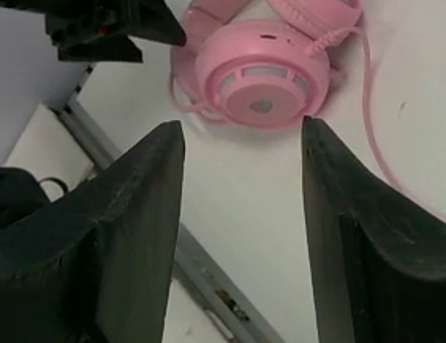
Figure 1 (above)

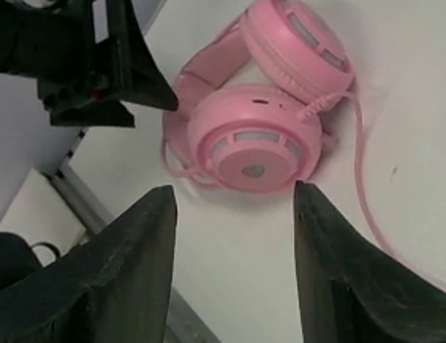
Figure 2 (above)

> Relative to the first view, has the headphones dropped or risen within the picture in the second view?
dropped
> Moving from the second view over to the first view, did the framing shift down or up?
down
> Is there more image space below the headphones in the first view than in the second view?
yes
